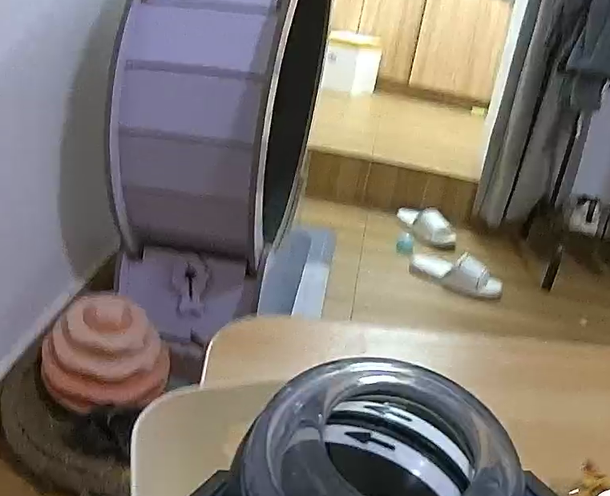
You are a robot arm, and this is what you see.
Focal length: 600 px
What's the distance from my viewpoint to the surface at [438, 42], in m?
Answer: It's about 3.186 m away.
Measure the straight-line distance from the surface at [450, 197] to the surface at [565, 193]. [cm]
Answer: I'd say 40.0 cm.
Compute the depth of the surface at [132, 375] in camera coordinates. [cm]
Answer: I'd say 94.3 cm.
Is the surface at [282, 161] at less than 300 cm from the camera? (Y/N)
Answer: Y
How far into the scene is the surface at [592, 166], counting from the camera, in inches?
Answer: That's 74.0 in.
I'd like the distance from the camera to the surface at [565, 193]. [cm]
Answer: The surface at [565, 193] sits about 188.4 cm away.
